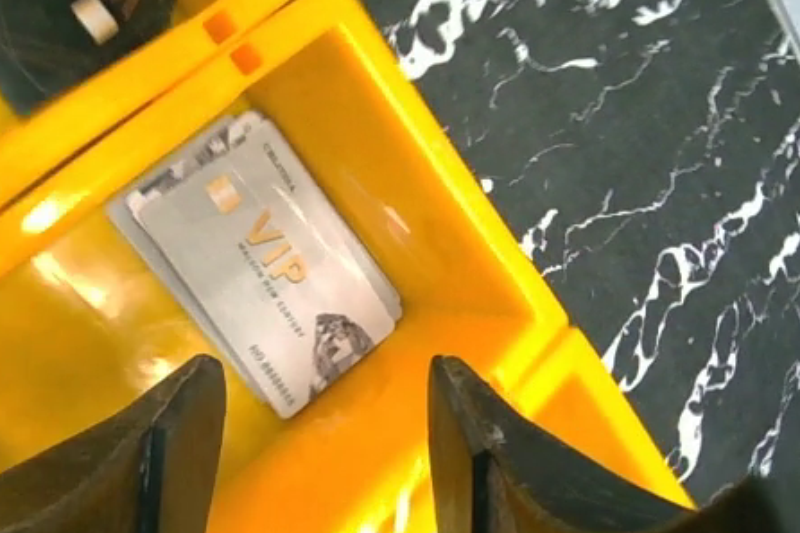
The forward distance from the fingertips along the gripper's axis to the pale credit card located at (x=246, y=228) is 0.10 m.
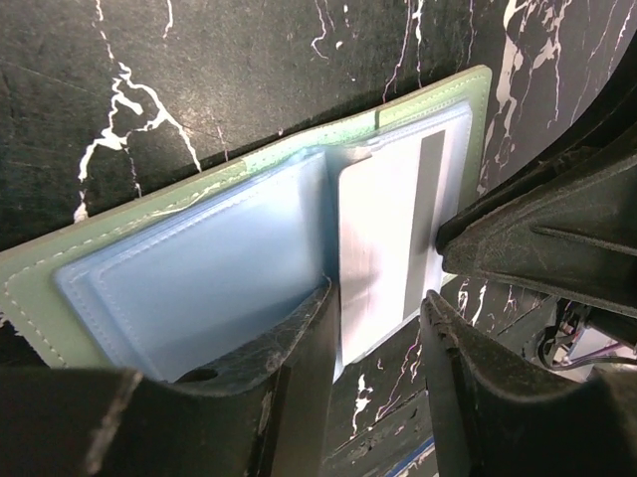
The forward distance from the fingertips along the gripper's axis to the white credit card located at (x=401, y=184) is 0.03 m.
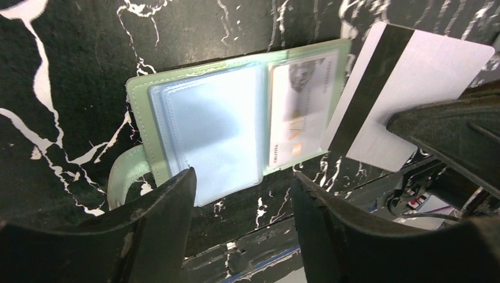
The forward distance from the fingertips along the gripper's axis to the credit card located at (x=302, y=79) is 0.07 m.
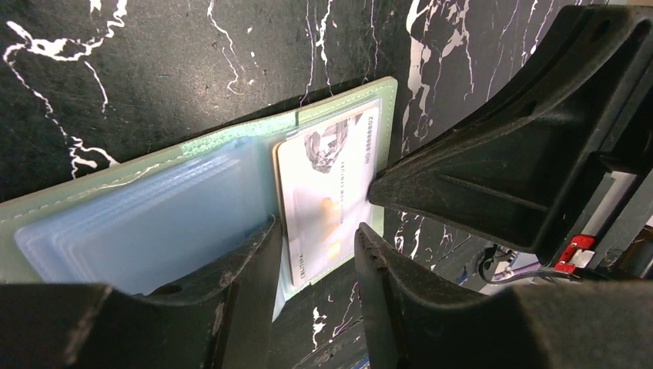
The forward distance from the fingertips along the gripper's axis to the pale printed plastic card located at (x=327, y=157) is 0.02 m.
